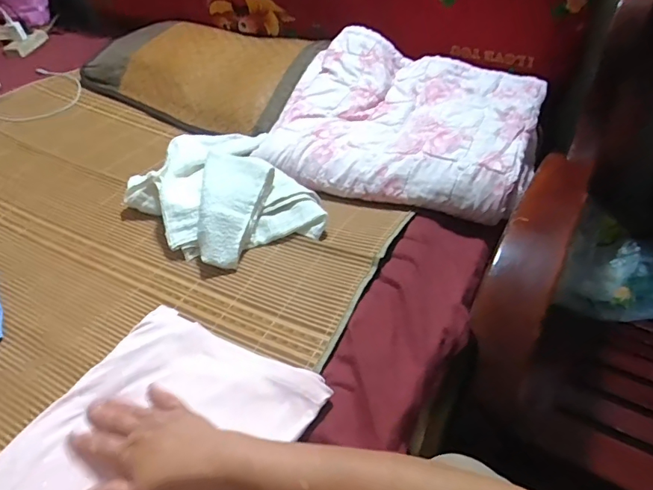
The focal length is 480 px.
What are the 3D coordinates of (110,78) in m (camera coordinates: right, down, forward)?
(-0.500, -0.386, 1.124)

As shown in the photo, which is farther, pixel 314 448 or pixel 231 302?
pixel 231 302

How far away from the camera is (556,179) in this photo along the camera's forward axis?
661mm

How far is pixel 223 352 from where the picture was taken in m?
0.571

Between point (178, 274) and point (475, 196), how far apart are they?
44.3cm

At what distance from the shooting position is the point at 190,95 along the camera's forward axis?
1043mm

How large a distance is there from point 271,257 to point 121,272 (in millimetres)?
220

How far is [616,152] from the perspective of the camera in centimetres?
89.3

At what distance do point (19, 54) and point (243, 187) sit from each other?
1053 mm

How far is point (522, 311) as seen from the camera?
1.641 feet

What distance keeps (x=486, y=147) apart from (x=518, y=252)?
0.837 feet

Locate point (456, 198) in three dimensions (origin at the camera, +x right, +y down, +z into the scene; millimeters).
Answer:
(190, -68, 707)

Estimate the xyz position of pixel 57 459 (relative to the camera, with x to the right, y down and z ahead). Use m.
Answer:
(-0.265, 0.211, 0.476)

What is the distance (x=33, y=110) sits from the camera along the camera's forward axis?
42.27 inches

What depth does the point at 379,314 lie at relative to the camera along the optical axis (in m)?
0.600

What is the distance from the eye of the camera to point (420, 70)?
0.921 m

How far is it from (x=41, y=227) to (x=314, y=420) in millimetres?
588

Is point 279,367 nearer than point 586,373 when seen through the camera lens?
Yes

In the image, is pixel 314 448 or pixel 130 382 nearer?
pixel 314 448

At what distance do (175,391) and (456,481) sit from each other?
1.043ft

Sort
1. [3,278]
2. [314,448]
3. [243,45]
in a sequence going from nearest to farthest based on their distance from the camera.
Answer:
[314,448], [3,278], [243,45]

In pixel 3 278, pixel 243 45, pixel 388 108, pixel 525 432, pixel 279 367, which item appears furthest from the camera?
pixel 243 45

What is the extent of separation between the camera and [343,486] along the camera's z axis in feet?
1.264
